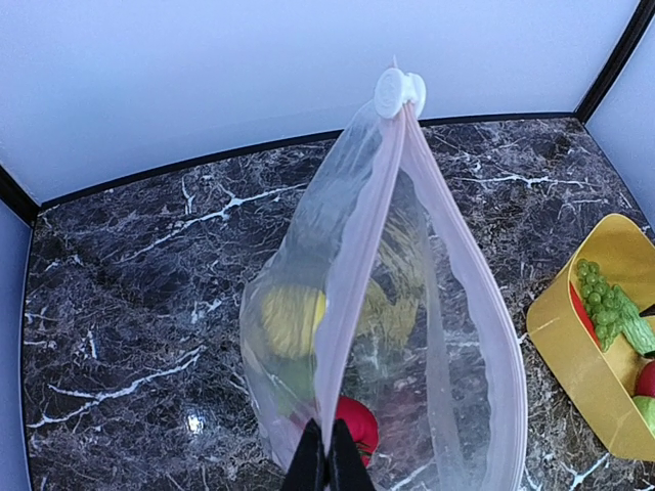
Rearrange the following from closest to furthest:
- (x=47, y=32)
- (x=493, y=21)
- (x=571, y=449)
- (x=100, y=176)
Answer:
(x=47, y=32) → (x=571, y=449) → (x=493, y=21) → (x=100, y=176)

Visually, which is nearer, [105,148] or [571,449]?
[571,449]

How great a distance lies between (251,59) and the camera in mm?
414

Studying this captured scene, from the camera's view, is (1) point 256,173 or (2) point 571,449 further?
(1) point 256,173

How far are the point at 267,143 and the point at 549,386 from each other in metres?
0.541

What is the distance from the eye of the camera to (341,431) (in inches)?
3.21

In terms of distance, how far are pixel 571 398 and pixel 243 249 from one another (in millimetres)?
470

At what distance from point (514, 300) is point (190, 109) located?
518mm

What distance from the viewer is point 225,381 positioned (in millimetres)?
365

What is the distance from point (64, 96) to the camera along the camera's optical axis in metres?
0.358

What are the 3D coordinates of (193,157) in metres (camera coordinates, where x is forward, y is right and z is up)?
(0.532, -0.202, 0.145)

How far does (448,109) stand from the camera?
0.578 meters

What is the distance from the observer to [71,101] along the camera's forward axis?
0.368 m

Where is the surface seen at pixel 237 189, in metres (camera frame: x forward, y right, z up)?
(0.486, -0.115, 0.081)

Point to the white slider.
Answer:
(397, 90)

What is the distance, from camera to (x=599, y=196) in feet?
1.661

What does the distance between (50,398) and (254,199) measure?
39.6cm

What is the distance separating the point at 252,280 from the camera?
419mm
